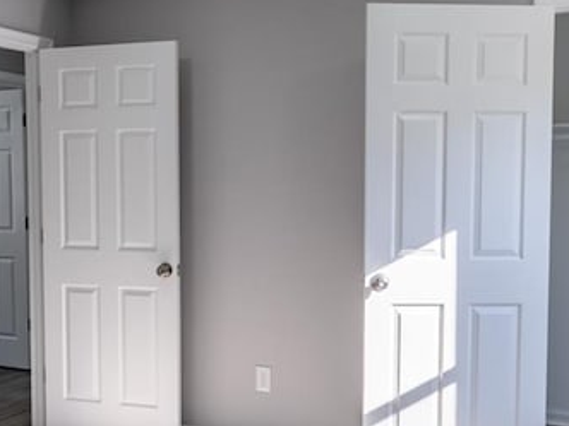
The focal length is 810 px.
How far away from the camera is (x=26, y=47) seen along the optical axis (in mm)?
4257

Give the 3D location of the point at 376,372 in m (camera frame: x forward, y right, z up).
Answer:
(3.43, 0.39, -0.68)

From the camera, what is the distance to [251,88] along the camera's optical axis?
4.06 meters

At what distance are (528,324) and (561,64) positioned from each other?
1715 millimetres

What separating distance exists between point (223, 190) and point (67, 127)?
0.89 m

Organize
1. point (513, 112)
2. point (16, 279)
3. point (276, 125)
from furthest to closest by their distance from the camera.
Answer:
point (16, 279), point (276, 125), point (513, 112)

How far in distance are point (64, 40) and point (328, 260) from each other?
196 centimetres

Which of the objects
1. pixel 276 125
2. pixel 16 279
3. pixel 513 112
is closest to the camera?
pixel 513 112

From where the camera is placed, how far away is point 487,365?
3.43m

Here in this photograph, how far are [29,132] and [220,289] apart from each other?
1356mm

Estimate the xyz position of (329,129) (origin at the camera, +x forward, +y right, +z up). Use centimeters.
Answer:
(388, 21, 40)

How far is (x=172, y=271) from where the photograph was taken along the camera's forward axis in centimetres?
406

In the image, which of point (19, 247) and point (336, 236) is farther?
point (19, 247)

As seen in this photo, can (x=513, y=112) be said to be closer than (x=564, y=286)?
Yes

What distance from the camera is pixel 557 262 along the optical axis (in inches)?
179

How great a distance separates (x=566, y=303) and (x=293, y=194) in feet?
5.67

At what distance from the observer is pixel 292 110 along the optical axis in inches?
156

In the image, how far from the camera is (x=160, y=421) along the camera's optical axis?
13.5 ft

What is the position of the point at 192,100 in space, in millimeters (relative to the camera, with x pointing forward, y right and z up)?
(4201, -473, 581)

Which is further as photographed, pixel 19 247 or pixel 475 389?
pixel 19 247

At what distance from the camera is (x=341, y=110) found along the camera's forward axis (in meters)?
3.85

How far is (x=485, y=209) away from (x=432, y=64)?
2.10 ft

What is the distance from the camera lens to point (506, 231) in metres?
3.40
